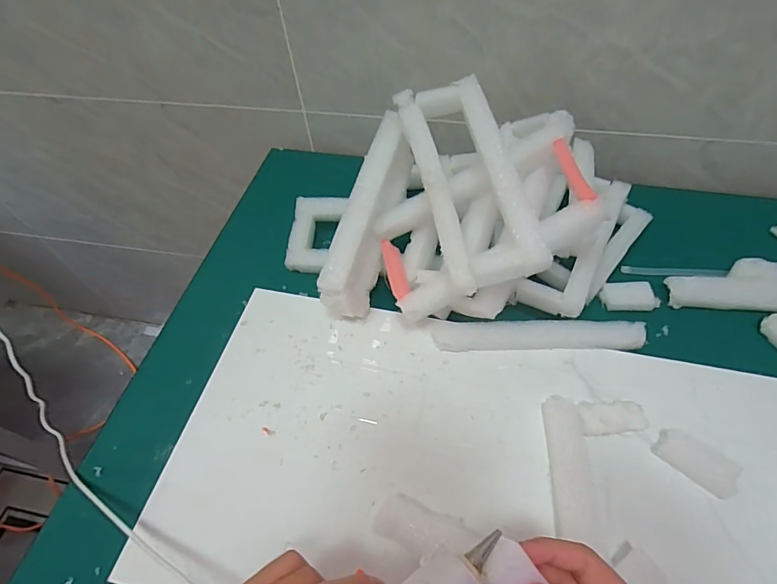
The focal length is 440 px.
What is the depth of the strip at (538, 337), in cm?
45.6
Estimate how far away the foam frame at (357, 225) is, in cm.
46.5
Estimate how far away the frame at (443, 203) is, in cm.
40.1
